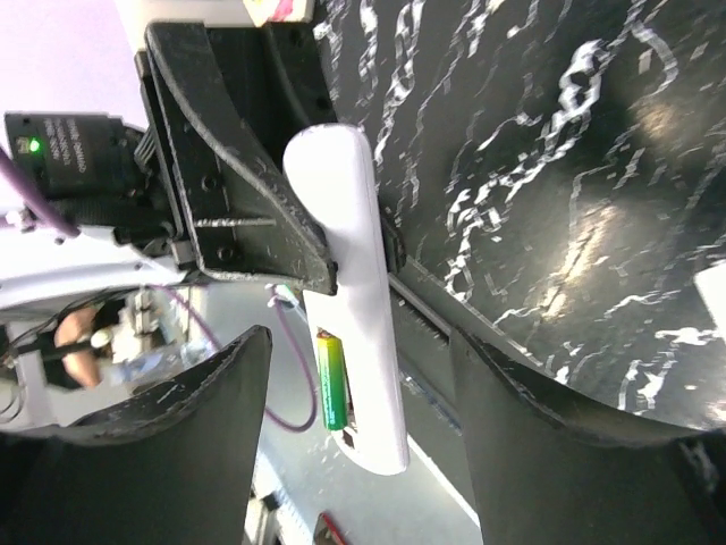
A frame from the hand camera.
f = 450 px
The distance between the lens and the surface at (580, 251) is 0.287 m.
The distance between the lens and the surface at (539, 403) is 0.081 m.
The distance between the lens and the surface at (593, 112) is 0.266 m.
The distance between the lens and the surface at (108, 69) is 0.603 m.
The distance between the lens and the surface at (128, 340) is 1.358 m.
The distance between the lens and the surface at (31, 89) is 0.568 m.
